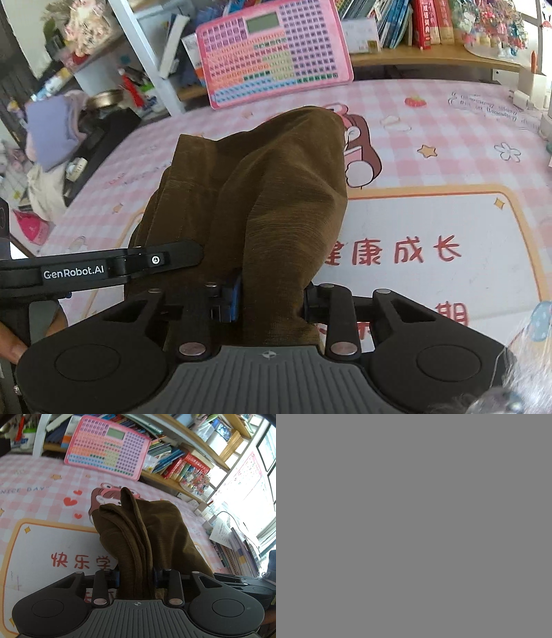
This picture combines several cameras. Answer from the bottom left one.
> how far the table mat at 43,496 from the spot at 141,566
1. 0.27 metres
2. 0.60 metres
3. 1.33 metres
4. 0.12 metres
1.
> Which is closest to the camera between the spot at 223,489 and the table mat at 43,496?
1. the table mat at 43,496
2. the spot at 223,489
1.
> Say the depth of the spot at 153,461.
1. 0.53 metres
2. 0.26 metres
1.
